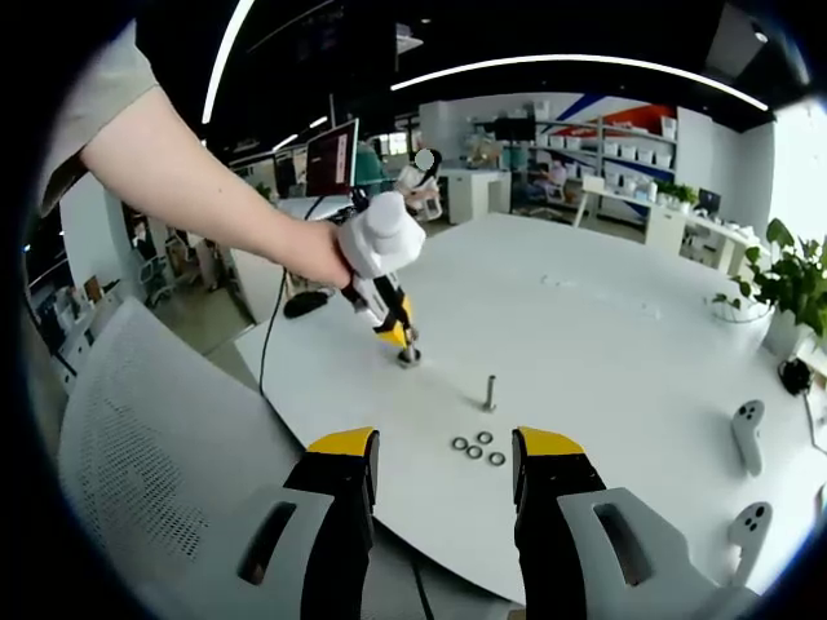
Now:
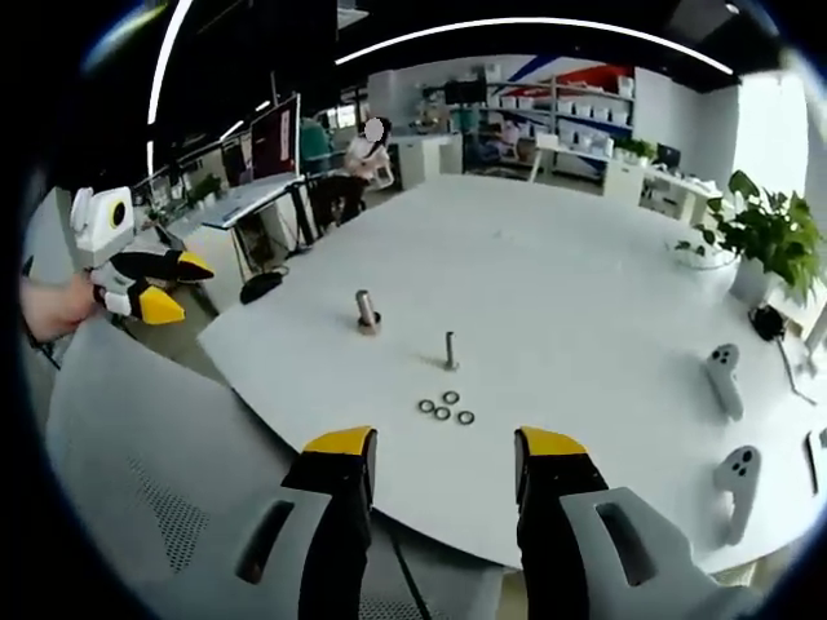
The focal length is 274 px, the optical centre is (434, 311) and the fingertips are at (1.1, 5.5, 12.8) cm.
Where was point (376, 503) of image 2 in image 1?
[400, 531]
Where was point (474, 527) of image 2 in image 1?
[491, 565]
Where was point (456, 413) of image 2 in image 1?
[488, 454]
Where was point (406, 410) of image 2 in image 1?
[439, 445]
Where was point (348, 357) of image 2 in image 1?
[385, 387]
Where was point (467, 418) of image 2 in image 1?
[498, 459]
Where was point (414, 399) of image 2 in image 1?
[448, 436]
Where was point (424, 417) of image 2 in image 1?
[456, 454]
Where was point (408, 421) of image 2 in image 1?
[440, 457]
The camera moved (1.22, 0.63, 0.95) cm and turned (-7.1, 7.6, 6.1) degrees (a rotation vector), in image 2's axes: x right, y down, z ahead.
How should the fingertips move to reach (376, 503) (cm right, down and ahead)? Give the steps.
In image 1: (400, 531)
Lens distortion: too large to triangulate
Estimated depth ≈ 21.2 cm
Right of the camera ≈ -5.6 cm
Down from the camera ≈ 18.5 cm
Offset = (right, down, depth) - fingertips = (-5.6, 18.5, 21.2) - (1.1, 5.5, 12.8) = (-6.7, 13.0, 8.4) cm
Would closing now pinch that exact spot? no
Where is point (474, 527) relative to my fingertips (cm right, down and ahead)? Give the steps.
In image 1: (491, 565)
Lens distortion: too large to triangulate
Estimated depth ≈ 18.8 cm
Right of the camera ≈ 3.7 cm
Down from the camera ≈ 19.6 cm
Offset = (right, down, depth) - fingertips = (3.7, 19.6, 18.8) - (1.1, 5.5, 12.8) = (2.6, 14.1, 6.0) cm
Would closing now pinch that exact spot? no
